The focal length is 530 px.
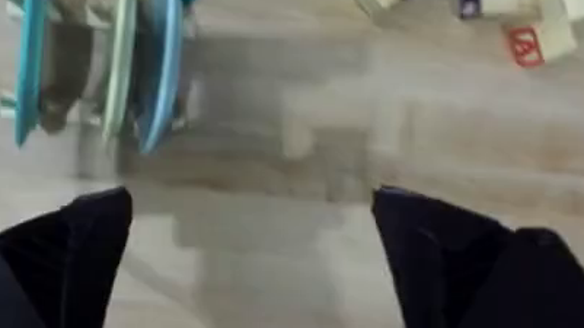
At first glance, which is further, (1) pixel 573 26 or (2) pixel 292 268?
(1) pixel 573 26

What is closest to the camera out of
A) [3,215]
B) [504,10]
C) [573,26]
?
[3,215]

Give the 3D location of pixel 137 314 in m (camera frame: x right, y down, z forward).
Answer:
(-0.117, 0.114, 0.396)

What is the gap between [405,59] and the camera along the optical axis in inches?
17.00

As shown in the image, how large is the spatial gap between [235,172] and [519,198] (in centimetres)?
24.3

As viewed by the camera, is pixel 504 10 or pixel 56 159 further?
pixel 504 10

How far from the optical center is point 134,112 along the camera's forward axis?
371 millimetres

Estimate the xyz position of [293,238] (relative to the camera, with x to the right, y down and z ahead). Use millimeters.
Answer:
(1, 59, 421)

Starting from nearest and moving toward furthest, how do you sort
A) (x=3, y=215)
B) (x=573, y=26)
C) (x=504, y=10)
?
(x=3, y=215), (x=504, y=10), (x=573, y=26)

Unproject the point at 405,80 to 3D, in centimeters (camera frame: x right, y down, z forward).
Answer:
(9.0, -6.6, 43.3)

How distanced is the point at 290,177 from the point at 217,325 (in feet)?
0.42

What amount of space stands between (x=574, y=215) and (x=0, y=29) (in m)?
0.48

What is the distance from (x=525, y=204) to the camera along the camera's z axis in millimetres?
469

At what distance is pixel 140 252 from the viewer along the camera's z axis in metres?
0.39

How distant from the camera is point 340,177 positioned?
1.400 feet

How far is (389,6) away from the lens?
42.5 centimetres

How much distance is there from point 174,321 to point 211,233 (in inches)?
2.89

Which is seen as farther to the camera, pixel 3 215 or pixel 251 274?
pixel 251 274

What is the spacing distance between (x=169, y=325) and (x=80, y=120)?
169mm

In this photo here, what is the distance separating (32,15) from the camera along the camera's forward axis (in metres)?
0.27

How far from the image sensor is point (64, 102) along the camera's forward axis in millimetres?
370

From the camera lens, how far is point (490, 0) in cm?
41.1

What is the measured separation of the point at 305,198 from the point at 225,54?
0.418 ft
